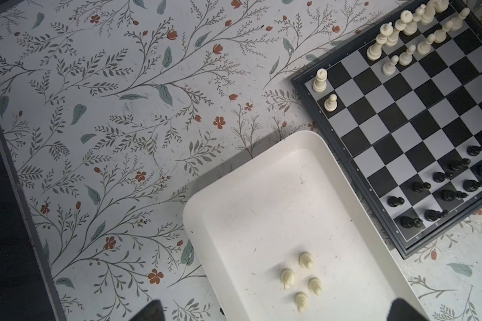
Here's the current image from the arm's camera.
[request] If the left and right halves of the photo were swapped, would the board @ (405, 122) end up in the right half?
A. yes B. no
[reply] B.
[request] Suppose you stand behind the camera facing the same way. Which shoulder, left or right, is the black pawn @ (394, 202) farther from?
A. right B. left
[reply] B.
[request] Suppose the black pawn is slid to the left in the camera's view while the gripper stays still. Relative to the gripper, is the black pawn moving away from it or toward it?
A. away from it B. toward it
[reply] B.
